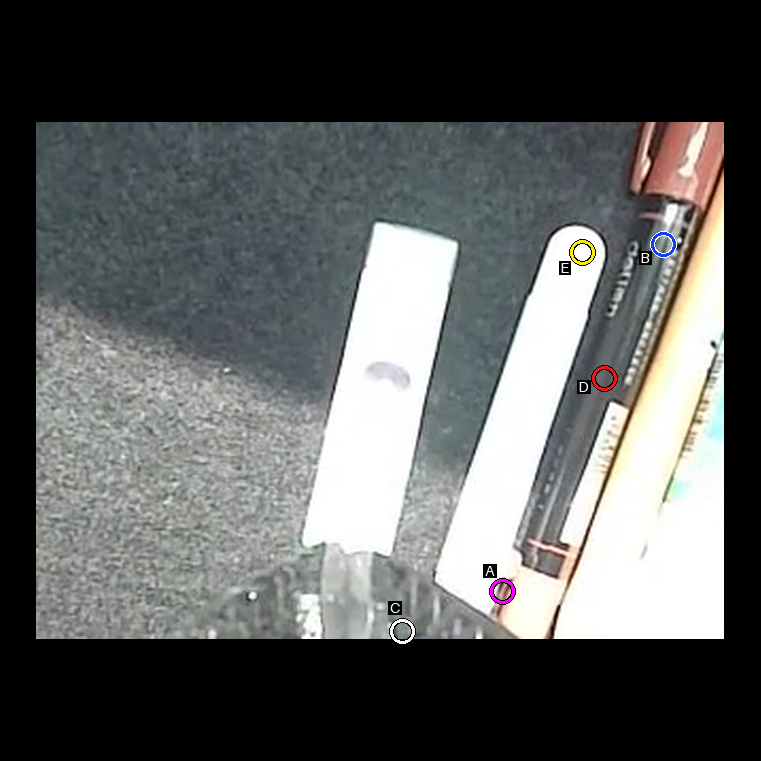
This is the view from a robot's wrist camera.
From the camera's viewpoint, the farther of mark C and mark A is mark A.
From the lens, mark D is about 19.2 cm away.
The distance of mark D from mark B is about 2.8 cm.
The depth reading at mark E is 19.2 cm.
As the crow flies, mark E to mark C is 10.1 cm.
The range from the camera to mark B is 18.9 cm.
